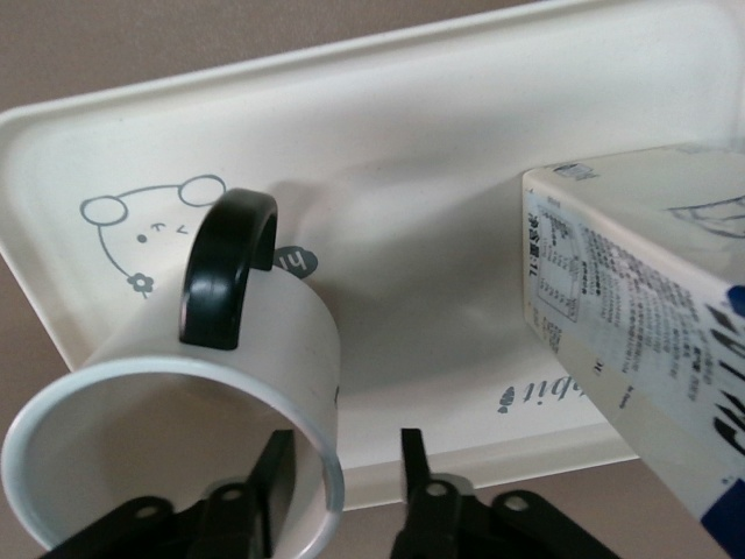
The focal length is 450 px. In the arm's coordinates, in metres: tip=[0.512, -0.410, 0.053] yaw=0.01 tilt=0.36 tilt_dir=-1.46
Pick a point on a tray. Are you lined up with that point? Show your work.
Tray: pixel (408, 151)
Going straight down, the gripper lands at: (347, 455)
Gap right in the image ≈ 0.028 m
Gap up in the image ≈ 0.097 m
Image right, in the arm's axes = (cos(yaw), sin(yaw)) = (cos(0.01), sin(0.01)) = (1.000, 0.010)
Image up, in the arm's axes = (-sin(yaw), cos(yaw)) = (-0.010, 1.000)
Move = gap right × image right + gap up × image up = 0.028 × (1.000, 0.010) + 0.097 × (-0.010, 1.000) = (0.027, 0.097) m
Goal = tip + move = (0.512, -0.410) + (0.027, 0.097) = (0.539, -0.313) m
Length of the move = √(0.027² + 0.097²) = 0.101 m
Lined up (within 0.02 m)? 0.101 ≥ 0.02, so no
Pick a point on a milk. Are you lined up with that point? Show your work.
Milk: pixel (652, 348)
Going straight down, the gripper lands at: (347, 455)
Gap right in the image ≈ 0.092 m
Gap up in the image ≈ 0.052 m
Image right, in the arm's axes = (cos(yaw), sin(yaw)) = (cos(0.01), sin(0.01)) = (1.000, 0.010)
Image up, in the arm's axes = (-sin(yaw), cos(yaw)) = (-0.010, 1.000)
Move = gap right × image right + gap up × image up = 0.092 × (1.000, 0.010) + 0.052 × (-0.010, 1.000) = (0.091, 0.053) m
Goal = tip + move = (0.512, -0.410) + (0.091, 0.053) = (0.603, -0.357) m
Length of the move = √(0.091² + 0.053²) = 0.105 m
Lined up (within 0.02 m)? 0.105 ≥ 0.02, so no
